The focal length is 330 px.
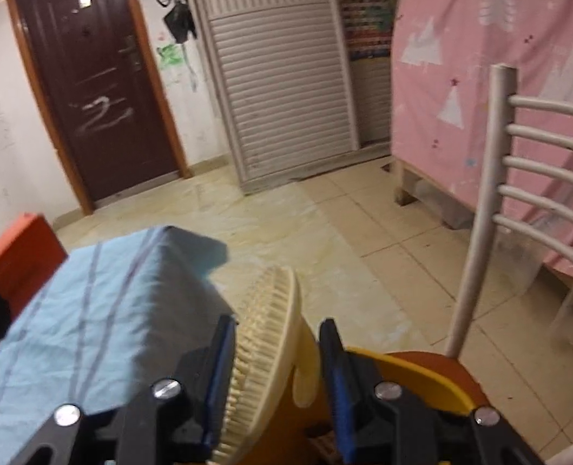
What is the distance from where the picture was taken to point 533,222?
832 mm

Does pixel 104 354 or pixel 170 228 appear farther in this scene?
pixel 170 228

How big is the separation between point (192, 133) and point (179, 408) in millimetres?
2420

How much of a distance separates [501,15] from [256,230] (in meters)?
1.423

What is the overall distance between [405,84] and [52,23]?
2.266 meters

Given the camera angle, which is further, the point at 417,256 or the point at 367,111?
the point at 367,111

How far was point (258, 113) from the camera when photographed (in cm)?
174.0

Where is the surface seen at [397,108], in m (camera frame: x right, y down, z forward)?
(0.485, -0.542, 1.332)

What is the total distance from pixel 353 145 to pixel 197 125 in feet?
3.600

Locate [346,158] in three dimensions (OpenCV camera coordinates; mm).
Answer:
(375, -463, 2030)

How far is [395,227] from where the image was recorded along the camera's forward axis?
1.474m

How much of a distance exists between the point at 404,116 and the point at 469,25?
51.9 centimetres

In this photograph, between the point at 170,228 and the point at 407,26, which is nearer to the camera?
the point at 170,228

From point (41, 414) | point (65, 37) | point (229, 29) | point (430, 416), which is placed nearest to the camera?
point (430, 416)

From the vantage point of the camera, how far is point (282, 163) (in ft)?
6.360

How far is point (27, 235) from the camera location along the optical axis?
0.099 meters

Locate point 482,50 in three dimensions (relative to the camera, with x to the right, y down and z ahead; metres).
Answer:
(0.649, -0.610, 0.842)

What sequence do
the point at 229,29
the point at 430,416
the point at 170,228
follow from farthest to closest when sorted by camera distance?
the point at 229,29
the point at 170,228
the point at 430,416

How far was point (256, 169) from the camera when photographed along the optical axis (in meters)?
1.913

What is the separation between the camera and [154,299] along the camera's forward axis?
0.706 feet

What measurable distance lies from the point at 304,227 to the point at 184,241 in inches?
50.96

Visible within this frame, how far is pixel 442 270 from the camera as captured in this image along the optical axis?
3.950 ft

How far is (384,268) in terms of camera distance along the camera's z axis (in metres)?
1.276
